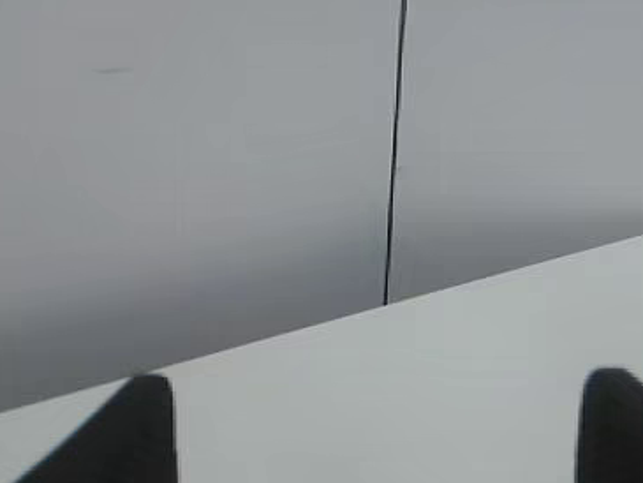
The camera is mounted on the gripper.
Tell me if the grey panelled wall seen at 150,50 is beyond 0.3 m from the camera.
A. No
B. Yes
B.
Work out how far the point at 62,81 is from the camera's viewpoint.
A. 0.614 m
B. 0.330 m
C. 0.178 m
A.
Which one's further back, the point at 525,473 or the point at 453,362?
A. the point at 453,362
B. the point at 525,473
A.
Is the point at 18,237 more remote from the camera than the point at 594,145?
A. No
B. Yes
A.
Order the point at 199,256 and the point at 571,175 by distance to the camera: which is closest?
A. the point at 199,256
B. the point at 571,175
A.
